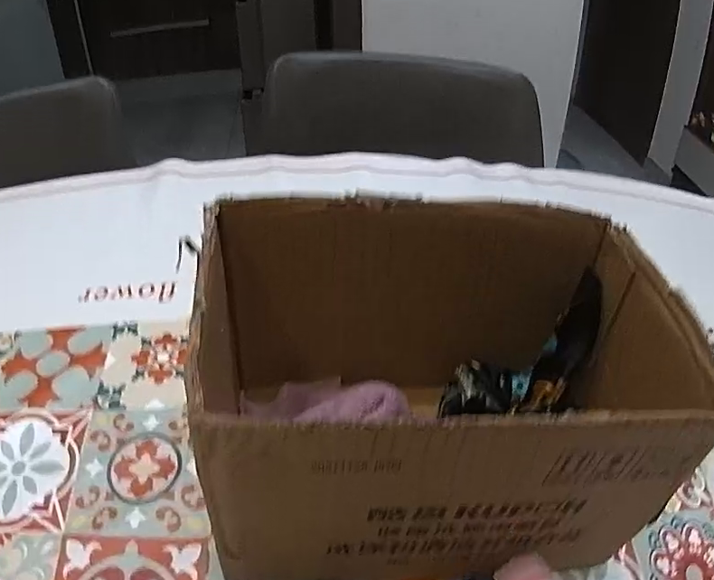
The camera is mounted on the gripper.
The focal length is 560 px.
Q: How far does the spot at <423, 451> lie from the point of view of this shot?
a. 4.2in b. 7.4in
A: b
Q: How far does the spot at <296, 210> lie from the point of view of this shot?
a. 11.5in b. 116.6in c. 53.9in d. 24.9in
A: a
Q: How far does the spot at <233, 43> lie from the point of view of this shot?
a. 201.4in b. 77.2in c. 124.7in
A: c
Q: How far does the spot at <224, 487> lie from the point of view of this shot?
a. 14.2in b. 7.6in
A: b
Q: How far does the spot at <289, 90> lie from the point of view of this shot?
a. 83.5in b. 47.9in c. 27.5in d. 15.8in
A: c
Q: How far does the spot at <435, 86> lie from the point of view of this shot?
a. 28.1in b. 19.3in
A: a
